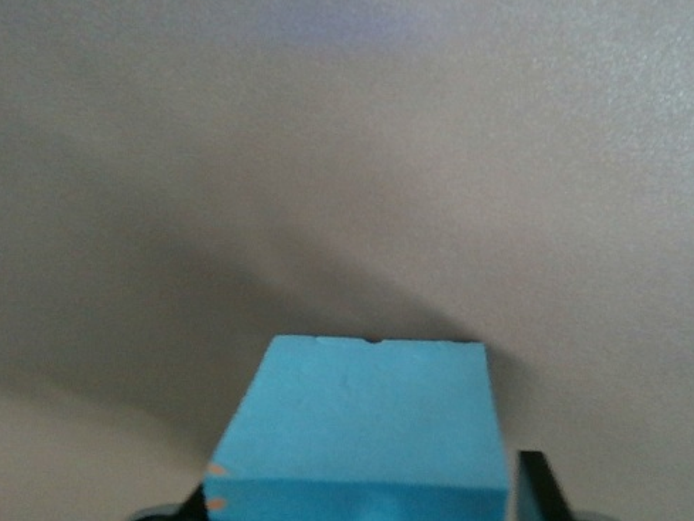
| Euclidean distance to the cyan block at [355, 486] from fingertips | 0.067 m |
